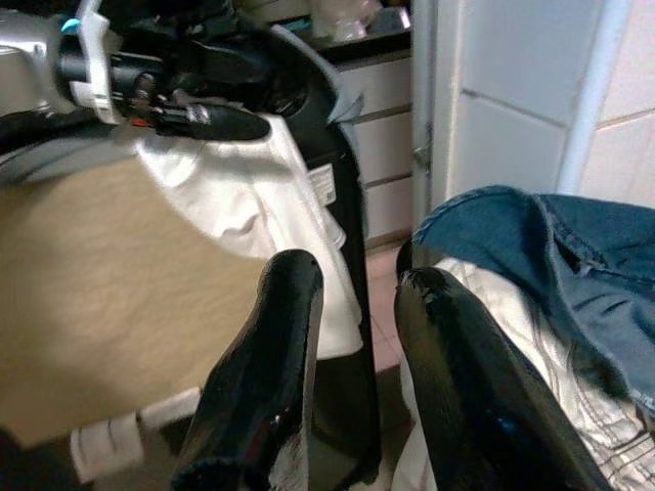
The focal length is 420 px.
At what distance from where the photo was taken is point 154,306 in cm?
44.5

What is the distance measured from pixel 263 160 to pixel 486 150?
0.705 feet

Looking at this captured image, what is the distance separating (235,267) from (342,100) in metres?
0.224

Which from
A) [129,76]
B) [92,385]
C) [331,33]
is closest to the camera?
[129,76]

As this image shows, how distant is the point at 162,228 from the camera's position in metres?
0.417

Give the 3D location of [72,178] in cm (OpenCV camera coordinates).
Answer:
(-23.7, -5.7, 37.4)

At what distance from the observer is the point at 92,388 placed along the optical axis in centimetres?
46.4

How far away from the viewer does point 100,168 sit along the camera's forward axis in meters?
0.380

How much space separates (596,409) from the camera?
0.311 m

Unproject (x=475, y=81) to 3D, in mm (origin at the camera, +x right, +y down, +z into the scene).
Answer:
(126, -138, 356)

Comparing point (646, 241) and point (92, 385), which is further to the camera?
point (92, 385)

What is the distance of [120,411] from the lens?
0.487 metres

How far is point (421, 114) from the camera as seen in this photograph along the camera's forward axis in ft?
1.435

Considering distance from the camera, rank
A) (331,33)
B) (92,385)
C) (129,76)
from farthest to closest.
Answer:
(331,33)
(92,385)
(129,76)

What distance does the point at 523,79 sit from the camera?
0.306 meters

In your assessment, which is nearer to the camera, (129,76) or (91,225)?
(129,76)

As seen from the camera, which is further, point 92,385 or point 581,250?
point 92,385

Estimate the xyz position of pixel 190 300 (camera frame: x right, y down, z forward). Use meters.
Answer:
(-0.155, 0.066, 0.457)

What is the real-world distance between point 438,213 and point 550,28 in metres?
0.145

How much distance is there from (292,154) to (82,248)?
0.226 metres

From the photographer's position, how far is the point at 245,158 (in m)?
0.412

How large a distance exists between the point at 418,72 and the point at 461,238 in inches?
7.27

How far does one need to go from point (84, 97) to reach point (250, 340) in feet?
0.979
